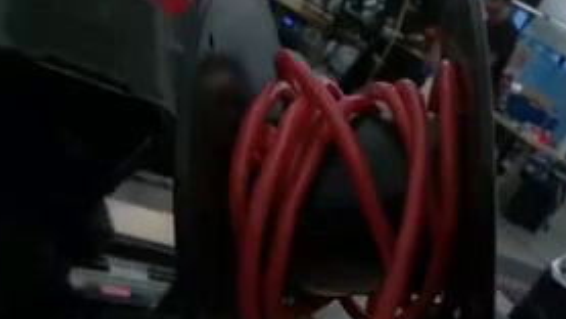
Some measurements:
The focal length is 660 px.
**Of the spot at column 48, row 258 and the spot at column 448, row 301, which has the smaller depth?**
the spot at column 448, row 301

**Say the depth of the spot at column 376, row 31. (in inches)**
157.5 inches

**Is the spot at column 524, row 119 in excess of 100 inches from the lens?**
yes

**Camera-wise, the black spool at pixel column 332, row 238 or the spot at column 532, row 154, which is closer?**
the black spool at pixel column 332, row 238

